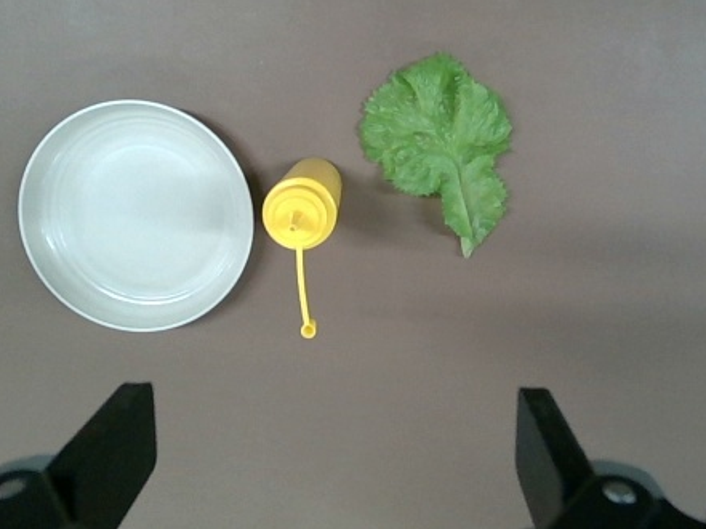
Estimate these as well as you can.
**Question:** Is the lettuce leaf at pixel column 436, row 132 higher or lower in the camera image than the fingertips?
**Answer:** In the camera image, the lettuce leaf at pixel column 436, row 132 appears higher than the fingertips.

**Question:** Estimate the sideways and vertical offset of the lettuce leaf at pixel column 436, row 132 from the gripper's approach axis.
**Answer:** To line the gripper up with the lettuce leaf at pixel column 436, row 132 in its own frame, it should move 0.059 meters to the right and 0.054 meters up.

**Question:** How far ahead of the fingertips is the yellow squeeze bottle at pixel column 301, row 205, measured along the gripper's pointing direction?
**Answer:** The yellow squeeze bottle at pixel column 301, row 205 is 0.226 meters ahead.

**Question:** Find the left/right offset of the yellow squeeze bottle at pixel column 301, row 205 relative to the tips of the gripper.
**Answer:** For the yellow squeeze bottle at pixel column 301, row 205: 0.037 meters to the left.

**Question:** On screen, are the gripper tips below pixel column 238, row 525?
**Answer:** No.

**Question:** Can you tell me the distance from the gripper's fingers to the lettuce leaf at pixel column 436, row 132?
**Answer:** The gap is 0.369 meters.

